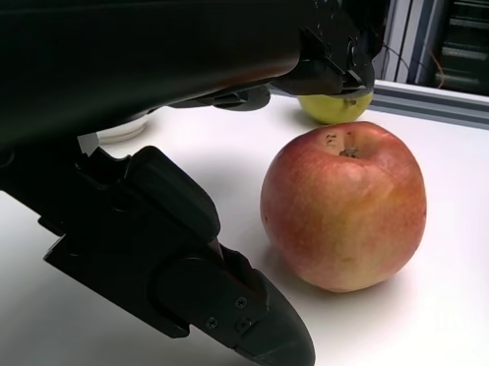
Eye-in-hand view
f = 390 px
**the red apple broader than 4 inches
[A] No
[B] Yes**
[A]

